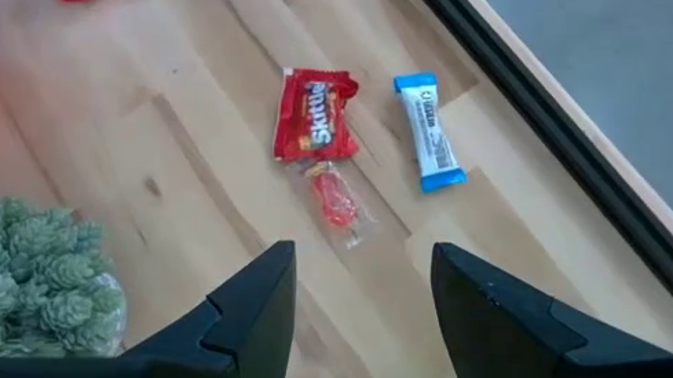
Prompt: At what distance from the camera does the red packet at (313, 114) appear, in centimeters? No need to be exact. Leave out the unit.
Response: 35

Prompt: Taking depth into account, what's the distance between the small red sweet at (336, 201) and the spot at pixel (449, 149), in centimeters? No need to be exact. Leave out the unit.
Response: 10

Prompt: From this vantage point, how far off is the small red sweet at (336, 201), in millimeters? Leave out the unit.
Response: 348

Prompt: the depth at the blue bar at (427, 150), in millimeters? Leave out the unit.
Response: 341

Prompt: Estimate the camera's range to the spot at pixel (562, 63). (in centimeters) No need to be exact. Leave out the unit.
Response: 124

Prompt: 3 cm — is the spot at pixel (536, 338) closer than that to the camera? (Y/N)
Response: N

